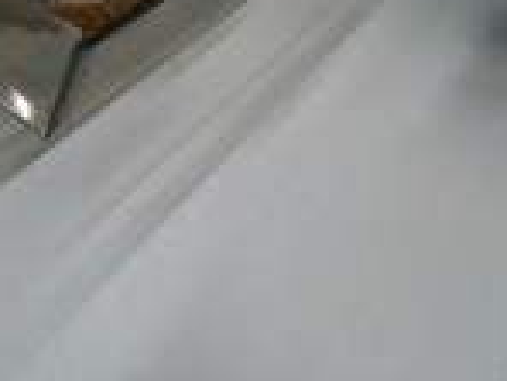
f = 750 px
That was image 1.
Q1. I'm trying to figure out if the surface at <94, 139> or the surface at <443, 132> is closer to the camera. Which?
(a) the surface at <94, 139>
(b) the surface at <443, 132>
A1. a

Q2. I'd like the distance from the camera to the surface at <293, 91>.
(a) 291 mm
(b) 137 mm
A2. a

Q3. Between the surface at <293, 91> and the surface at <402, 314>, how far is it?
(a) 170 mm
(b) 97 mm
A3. b

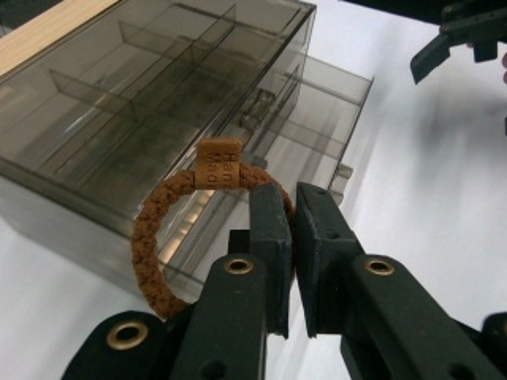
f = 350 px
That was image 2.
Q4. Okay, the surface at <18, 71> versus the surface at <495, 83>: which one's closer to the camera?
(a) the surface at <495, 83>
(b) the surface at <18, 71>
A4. b

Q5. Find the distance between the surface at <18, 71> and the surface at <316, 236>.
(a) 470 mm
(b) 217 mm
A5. b

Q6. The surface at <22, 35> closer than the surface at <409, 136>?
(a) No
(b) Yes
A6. a

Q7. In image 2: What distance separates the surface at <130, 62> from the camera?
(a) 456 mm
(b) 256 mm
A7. b

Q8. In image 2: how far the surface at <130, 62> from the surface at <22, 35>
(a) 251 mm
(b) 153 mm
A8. a

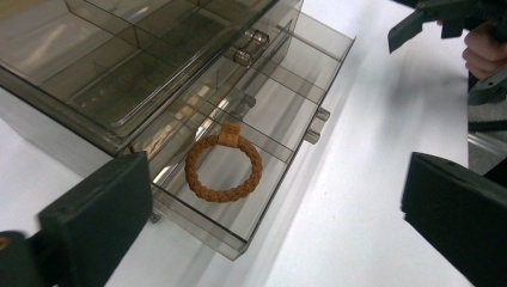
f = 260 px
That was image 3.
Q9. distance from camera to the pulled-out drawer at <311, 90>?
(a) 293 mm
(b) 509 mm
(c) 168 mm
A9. a

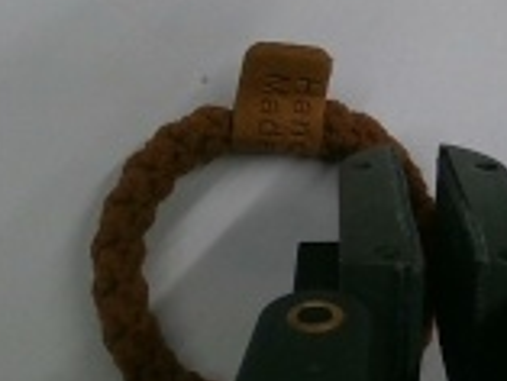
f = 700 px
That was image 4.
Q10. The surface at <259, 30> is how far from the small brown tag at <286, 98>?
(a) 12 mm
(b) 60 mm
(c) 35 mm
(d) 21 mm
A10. c

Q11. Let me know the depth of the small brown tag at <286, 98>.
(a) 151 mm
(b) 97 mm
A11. b

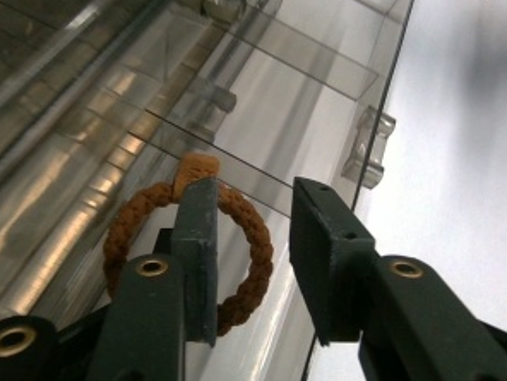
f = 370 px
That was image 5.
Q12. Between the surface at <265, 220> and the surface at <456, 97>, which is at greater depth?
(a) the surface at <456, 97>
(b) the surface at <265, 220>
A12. a

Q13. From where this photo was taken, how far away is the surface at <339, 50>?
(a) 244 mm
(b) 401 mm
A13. a

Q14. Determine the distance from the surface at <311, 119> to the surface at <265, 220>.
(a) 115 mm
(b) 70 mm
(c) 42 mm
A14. b

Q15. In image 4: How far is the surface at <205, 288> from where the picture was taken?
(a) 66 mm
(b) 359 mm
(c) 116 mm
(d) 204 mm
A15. c

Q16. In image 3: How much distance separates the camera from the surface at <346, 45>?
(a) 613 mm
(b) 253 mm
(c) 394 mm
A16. b

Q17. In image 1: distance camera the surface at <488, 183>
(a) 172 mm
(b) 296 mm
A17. b

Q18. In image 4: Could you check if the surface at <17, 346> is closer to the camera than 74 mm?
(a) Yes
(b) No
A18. b

